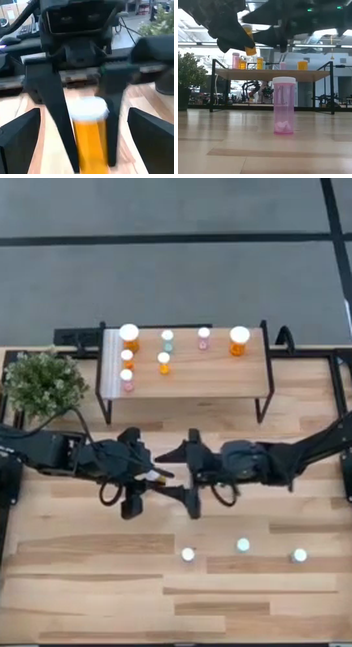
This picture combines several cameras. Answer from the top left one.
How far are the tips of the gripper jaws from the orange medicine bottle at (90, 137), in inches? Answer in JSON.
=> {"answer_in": 0.6}
